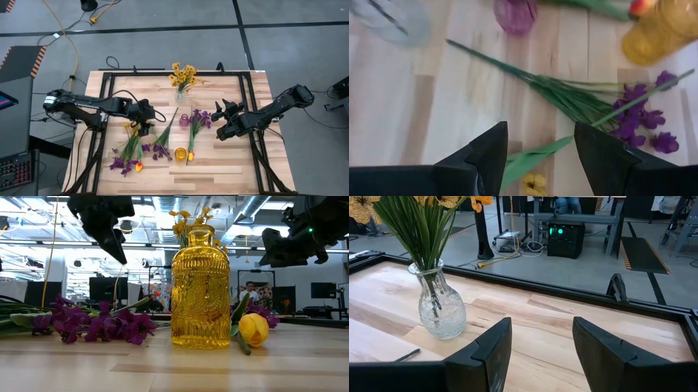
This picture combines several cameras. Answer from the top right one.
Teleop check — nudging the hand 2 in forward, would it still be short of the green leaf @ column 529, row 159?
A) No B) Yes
B
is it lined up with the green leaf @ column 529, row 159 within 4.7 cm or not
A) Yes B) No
B
